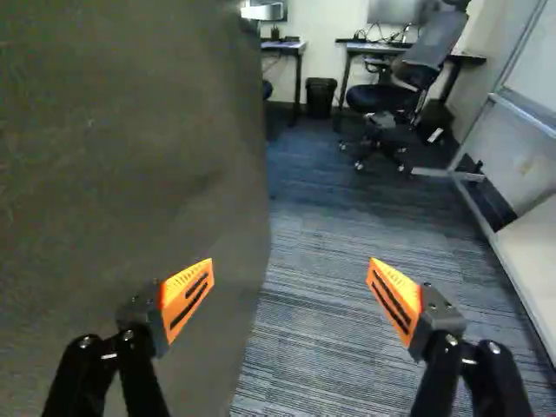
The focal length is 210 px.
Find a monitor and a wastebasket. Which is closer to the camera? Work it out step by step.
Monitor: at (395, 11), depth ~ 188.5 cm
Wastebasket: at (321, 96), depth ~ 244.4 cm
Comparison: 188.5 < 244.4
Closer: monitor
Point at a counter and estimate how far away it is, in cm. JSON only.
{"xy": [373, 49], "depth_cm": 180.8}
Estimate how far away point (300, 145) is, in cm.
210.4
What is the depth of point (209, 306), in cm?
43.6
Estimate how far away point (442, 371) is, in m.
0.088
